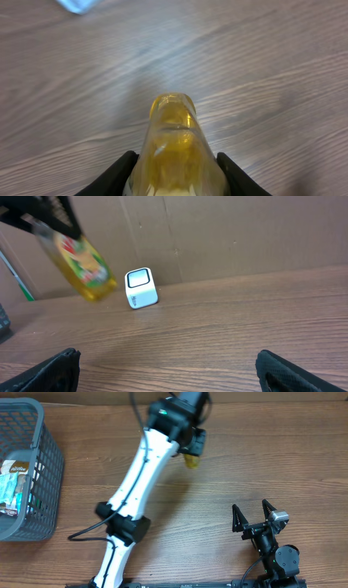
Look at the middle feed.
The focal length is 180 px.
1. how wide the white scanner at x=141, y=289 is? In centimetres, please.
9.1 centimetres
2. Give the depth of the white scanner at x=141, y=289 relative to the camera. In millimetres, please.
533 millimetres
